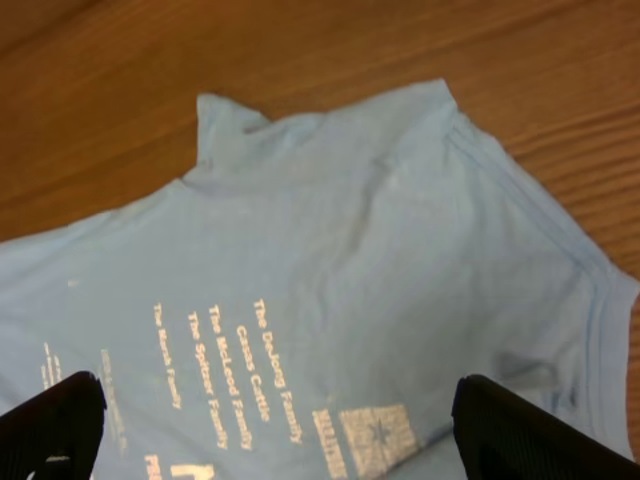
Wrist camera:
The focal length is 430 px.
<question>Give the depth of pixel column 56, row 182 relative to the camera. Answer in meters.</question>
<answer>Around 0.391 m</answer>
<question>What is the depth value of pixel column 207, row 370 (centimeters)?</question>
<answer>Around 34.6 cm</answer>
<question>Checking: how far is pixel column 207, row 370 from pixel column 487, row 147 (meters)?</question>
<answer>Around 0.273 m</answer>
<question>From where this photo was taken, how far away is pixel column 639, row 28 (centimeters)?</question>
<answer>Around 30.6 cm</answer>
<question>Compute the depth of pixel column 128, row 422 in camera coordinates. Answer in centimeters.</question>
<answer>Around 35.5 cm</answer>
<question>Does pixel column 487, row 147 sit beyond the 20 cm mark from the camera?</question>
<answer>Yes</answer>
